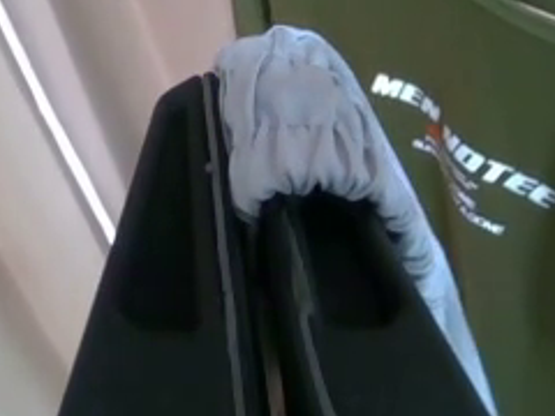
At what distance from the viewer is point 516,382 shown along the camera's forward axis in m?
0.622

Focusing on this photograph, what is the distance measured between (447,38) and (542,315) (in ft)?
0.709

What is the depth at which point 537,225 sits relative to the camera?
473mm

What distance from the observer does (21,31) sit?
1.798 ft

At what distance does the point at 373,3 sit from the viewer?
1.458 feet

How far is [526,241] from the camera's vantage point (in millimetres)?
493

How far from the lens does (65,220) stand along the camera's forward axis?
0.712 meters

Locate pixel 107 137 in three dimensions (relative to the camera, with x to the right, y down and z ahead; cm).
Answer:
(-15.0, -6.2, 65.0)

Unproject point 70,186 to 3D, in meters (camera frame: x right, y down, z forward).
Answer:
(-0.190, -0.020, 0.677)

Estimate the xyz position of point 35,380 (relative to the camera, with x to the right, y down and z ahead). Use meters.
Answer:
(-0.295, 0.209, 0.908)

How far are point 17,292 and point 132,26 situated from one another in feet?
1.127

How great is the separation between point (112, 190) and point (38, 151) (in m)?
0.085

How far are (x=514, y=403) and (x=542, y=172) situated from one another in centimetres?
27.2

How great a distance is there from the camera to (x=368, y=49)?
47.7 centimetres

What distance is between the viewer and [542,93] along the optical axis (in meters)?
0.401

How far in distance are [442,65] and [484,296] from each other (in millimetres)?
195

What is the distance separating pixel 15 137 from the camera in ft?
2.061

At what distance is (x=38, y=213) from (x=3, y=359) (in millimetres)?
232
